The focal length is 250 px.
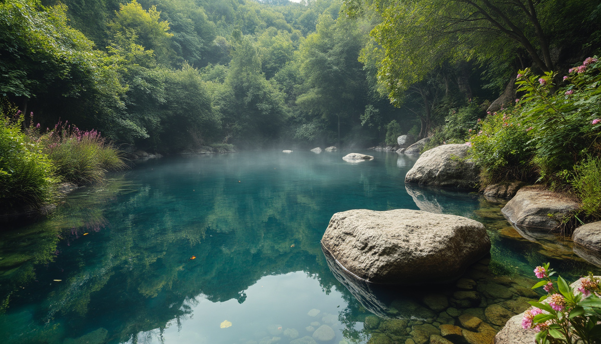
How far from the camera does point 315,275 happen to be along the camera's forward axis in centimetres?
301

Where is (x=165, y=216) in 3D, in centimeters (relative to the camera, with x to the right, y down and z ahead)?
(-288, 94, 534)

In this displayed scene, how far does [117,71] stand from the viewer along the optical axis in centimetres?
1709

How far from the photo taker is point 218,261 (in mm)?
3414

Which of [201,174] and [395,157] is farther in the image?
[395,157]

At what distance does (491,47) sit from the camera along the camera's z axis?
9.43 meters

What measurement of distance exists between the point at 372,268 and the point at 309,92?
104 ft

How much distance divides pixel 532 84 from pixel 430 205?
9.29 feet

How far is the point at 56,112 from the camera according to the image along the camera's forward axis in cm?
1134

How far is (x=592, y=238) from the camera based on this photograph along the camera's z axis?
2.97 m

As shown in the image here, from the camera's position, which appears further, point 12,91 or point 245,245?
point 12,91

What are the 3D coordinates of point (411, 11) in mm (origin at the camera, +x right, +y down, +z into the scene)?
(3672, -5283, 8258)

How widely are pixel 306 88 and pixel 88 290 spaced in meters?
35.7

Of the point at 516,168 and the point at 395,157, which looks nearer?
the point at 516,168

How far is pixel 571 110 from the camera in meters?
3.76

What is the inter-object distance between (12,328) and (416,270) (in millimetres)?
3607

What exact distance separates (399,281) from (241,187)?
6662 millimetres

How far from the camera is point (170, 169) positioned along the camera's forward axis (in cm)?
1371

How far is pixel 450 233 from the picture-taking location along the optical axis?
2760 millimetres

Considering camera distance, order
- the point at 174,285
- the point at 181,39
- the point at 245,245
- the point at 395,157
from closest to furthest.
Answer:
the point at 174,285 → the point at 245,245 → the point at 395,157 → the point at 181,39

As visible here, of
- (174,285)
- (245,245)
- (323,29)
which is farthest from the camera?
(323,29)

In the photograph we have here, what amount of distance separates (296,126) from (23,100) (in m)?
29.0

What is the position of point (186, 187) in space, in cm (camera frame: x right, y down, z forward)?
(-389, 53, 852)
